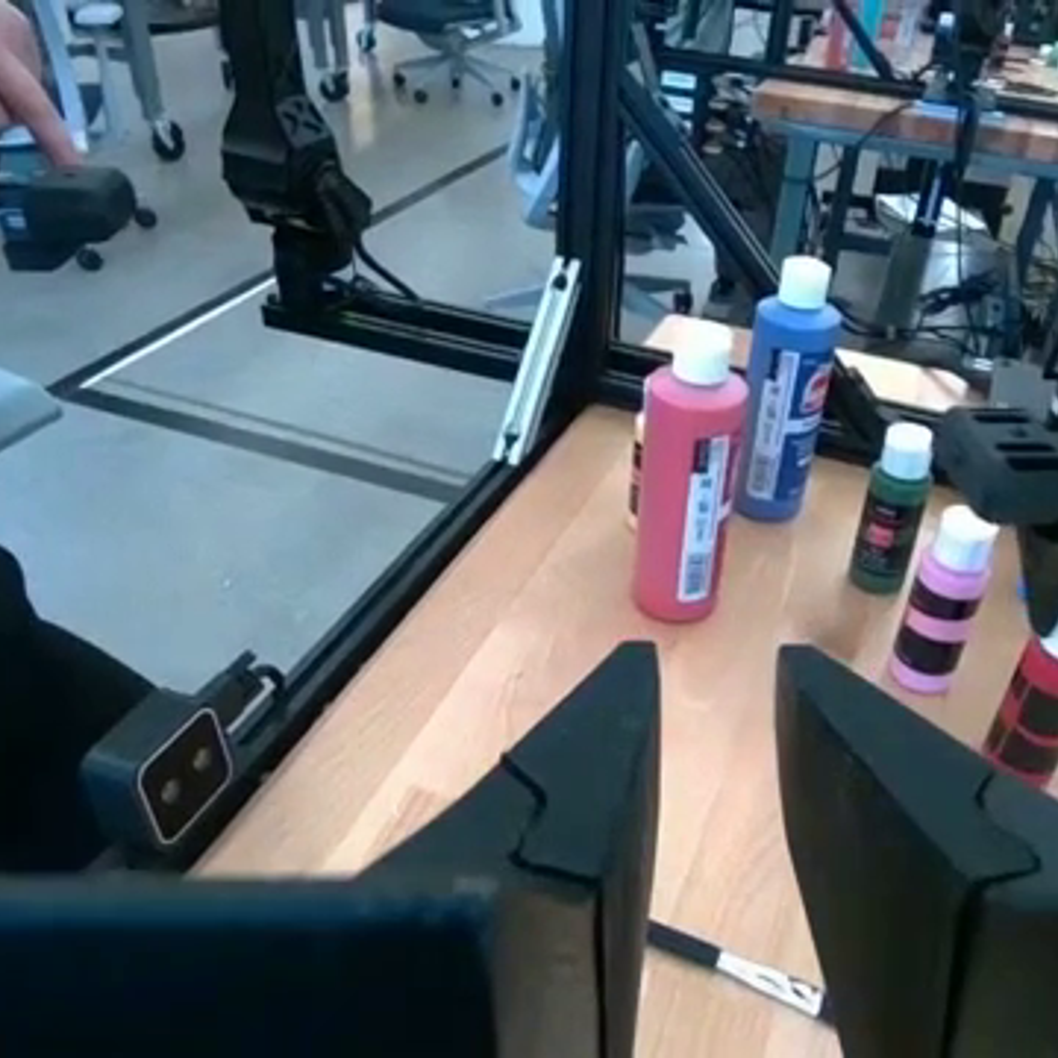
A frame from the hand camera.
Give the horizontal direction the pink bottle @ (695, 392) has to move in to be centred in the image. left
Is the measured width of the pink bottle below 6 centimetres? yes
